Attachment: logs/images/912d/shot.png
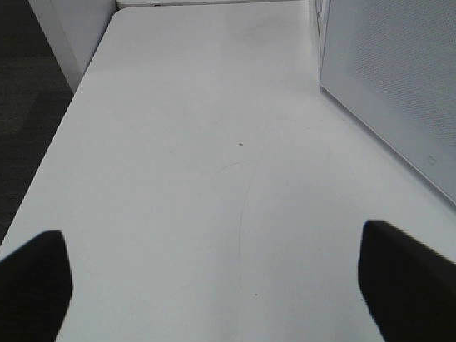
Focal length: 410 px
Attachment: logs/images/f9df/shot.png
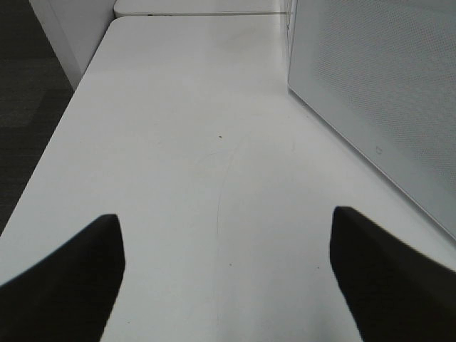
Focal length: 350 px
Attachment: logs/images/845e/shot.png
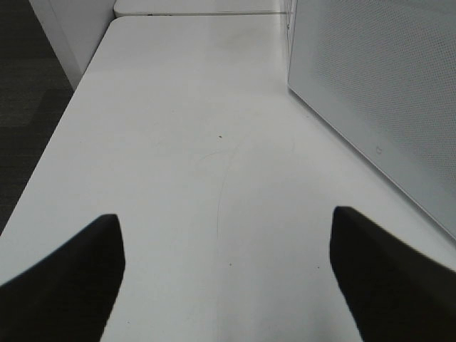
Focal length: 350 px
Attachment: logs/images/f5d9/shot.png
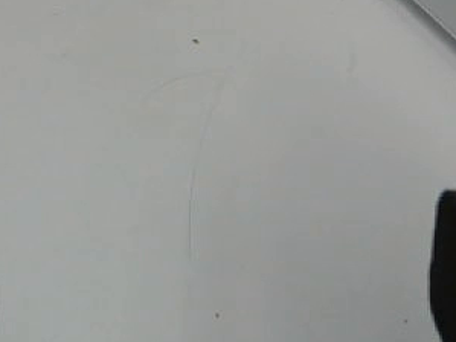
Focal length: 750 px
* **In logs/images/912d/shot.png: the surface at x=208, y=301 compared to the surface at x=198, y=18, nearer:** The surface at x=208, y=301
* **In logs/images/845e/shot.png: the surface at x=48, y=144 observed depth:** 49.9 centimetres
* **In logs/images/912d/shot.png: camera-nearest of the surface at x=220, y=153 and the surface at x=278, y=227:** The surface at x=278, y=227
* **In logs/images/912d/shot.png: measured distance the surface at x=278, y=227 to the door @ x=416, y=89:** 18.2 centimetres
